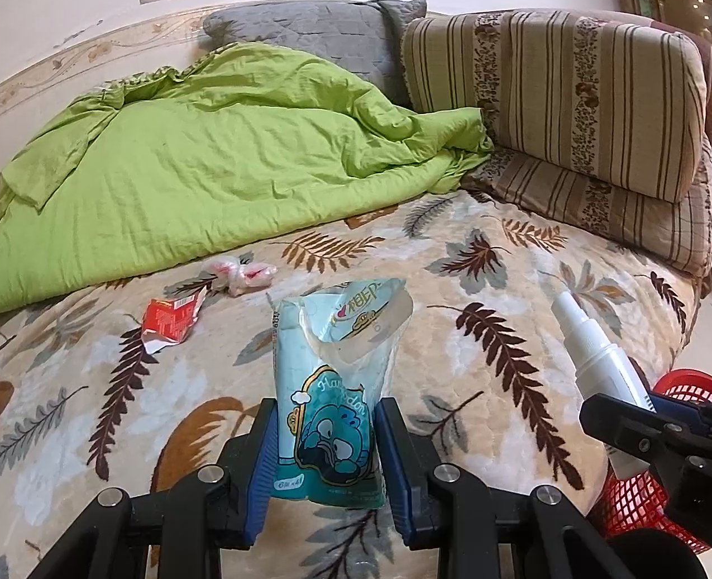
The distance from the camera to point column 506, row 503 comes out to 6.5 centimetres.
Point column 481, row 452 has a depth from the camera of 21.8 centimetres.
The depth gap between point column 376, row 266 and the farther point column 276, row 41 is 24.7 centimetres.
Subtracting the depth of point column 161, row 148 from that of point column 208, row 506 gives -49.2 centimetres.
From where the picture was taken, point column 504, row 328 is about 33.4 centimetres away.
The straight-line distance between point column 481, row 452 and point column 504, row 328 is 15.3 centimetres.
